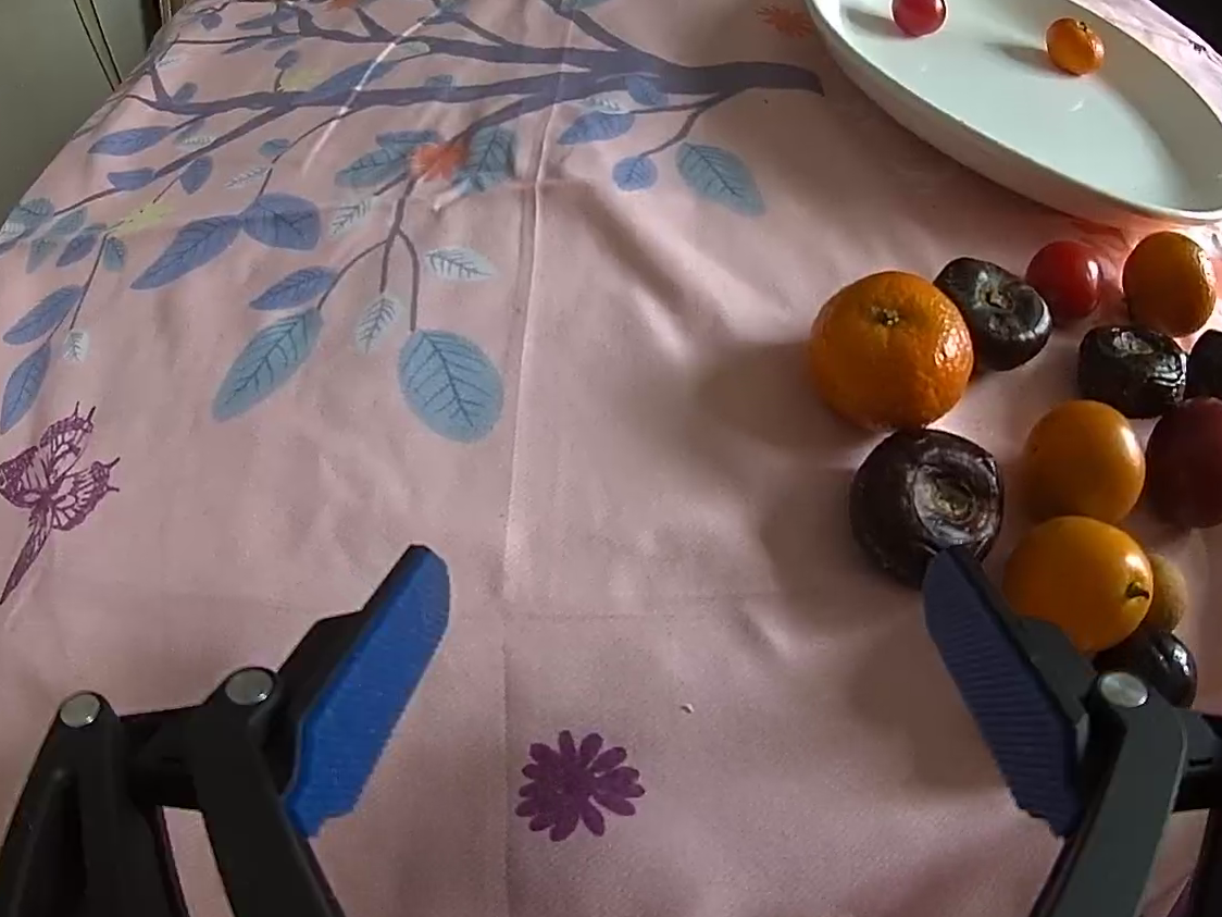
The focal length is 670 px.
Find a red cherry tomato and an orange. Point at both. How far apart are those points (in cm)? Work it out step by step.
Red cherry tomato: at (1067, 274), depth ≈ 19.9 cm
Orange: at (892, 348), depth ≈ 16.2 cm
Offset across the image ≈ 8.2 cm
Depth offset = 19.9 - 16.2 = 3.7 cm
Straight-line distance = sqrt(offset across the image^2 + depth offset^2) = sqrt(8.2^2 + 3.7^2) = 9.0 cm
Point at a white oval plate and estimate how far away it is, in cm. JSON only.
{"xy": [1127, 137], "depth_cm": 29.2}
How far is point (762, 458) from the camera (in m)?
0.176
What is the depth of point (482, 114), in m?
0.261
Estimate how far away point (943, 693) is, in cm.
13.7
